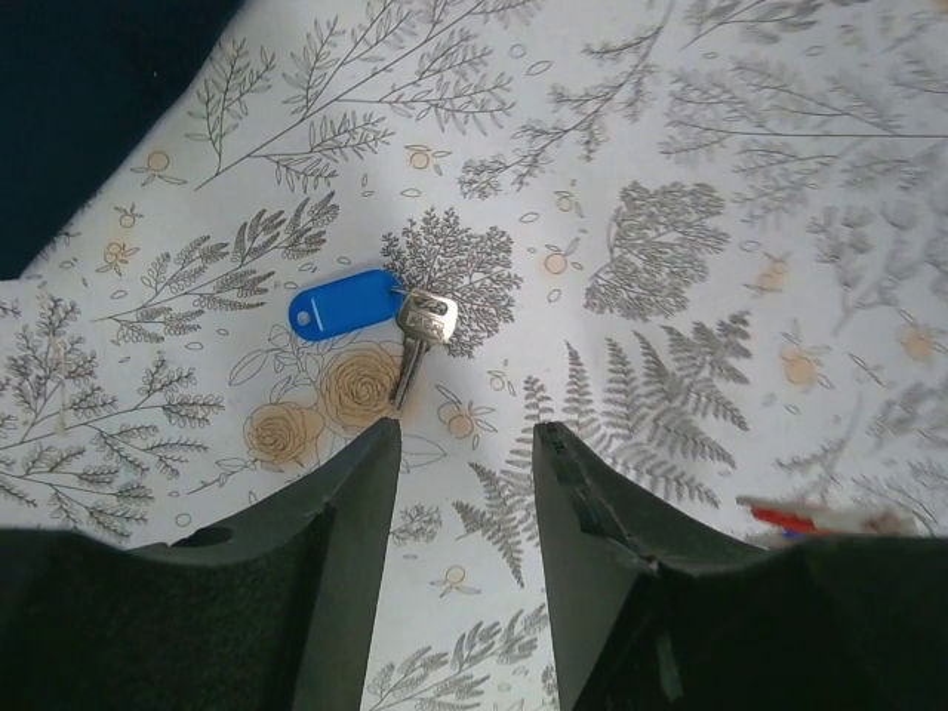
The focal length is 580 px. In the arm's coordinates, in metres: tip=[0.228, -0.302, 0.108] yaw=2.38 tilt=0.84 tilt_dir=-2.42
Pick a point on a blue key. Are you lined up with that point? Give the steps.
Blue key: at (363, 299)
Spot straight below the gripper: (443, 396)
Gap right in the image ≈ -0.033 m
Gap up in the image ≈ 0.040 m
Image right, in the arm's axes = (cos(yaw), sin(yaw)) = (cos(2.38), sin(2.38)) = (-0.724, 0.690)
Image up, in the arm's axes = (-sin(yaw), cos(yaw)) = (-0.690, -0.724)
Move = gap right × image right + gap up × image up = -0.033 × (-0.724, 0.690) + 0.040 × (-0.690, -0.724) = (-0.004, -0.052) m
Goal = tip + move = (0.228, -0.302) + (-0.004, -0.052) = (0.224, -0.354) m
Length of the move = √((-0.004)² + (-0.052)²) = 0.052 m
Lined up (within 0.02 m)? 0.052 ≥ 0.02, so no
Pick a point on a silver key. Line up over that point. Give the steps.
Silver key: at (425, 319)
Spot straight below the gripper: (443, 396)
Gap right in the image ≈ -0.008 m
Gap up in the image ≈ 0.033 m
Image right, in the arm's axes = (cos(yaw), sin(yaw)) = (cos(2.38), sin(2.38)) = (-0.724, 0.690)
Image up, in the arm's axes = (-sin(yaw), cos(yaw)) = (-0.690, -0.724)
Move = gap right × image right + gap up × image up = -0.008 × (-0.724, 0.690) + 0.033 × (-0.690, -0.724) = (-0.017, -0.029) m
Goal = tip + move = (0.228, -0.302) + (-0.017, -0.029) = (0.211, -0.331) m
Length of the move = √((-0.017)² + (-0.029)²) = 0.034 m
Lined up before the move (within 0.02 m)? 0.034 ≥ 0.02, so no
